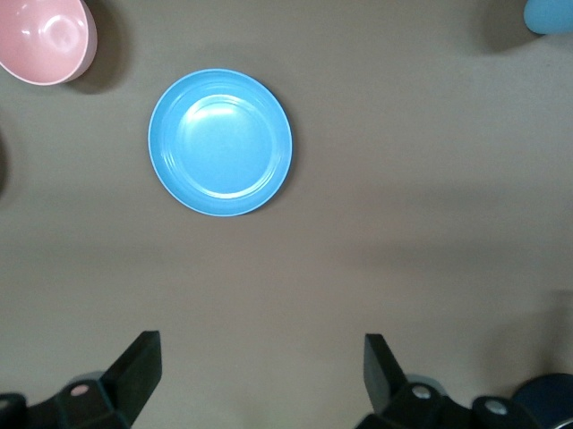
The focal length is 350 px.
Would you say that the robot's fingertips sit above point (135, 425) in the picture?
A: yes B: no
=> A
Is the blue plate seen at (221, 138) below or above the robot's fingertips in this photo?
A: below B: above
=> B
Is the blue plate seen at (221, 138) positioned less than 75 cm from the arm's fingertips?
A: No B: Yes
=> B
